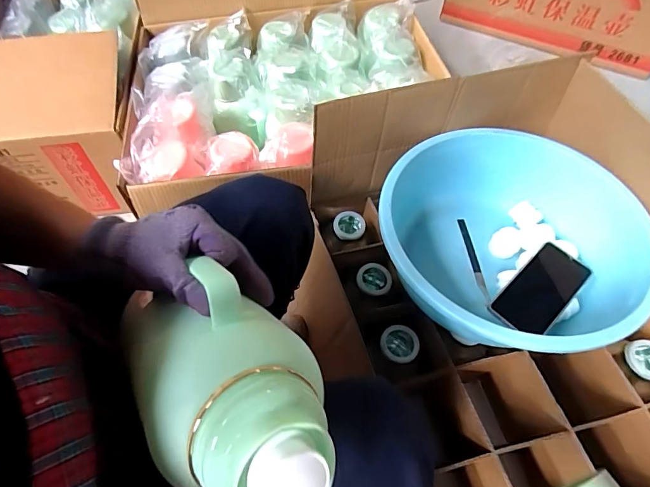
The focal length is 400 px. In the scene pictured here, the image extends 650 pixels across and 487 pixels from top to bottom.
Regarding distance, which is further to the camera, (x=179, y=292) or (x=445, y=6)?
(x=445, y=6)

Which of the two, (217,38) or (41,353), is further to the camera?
(217,38)

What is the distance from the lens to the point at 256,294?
34.0 centimetres

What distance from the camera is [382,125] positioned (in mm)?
639

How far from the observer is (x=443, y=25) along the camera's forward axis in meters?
1.44

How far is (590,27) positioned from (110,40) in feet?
4.36

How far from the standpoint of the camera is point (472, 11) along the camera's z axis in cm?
137.5

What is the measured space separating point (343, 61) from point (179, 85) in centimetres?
36.3

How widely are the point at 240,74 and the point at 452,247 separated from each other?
571mm

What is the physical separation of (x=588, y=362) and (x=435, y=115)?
0.47m

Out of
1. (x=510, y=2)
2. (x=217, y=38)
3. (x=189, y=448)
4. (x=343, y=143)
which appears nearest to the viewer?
(x=189, y=448)

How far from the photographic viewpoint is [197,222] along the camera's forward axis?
313mm

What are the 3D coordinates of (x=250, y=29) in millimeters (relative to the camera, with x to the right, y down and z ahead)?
(-187, -531, 968)

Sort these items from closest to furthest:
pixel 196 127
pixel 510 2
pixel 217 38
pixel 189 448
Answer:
pixel 189 448 < pixel 196 127 < pixel 217 38 < pixel 510 2

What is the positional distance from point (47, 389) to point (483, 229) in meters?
0.69

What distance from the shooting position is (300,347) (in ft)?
0.94

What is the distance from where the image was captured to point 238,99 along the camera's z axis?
89.5cm

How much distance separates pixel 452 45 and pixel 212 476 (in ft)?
5.22

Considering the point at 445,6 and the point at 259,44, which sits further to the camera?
the point at 445,6

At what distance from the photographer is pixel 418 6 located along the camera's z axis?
1460 millimetres

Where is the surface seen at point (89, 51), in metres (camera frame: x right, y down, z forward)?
(-0.517, -0.421, 0.821)

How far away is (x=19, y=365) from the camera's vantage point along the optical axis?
0.22m

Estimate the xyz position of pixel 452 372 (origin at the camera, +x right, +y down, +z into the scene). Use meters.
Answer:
(0.183, 0.189, 0.613)
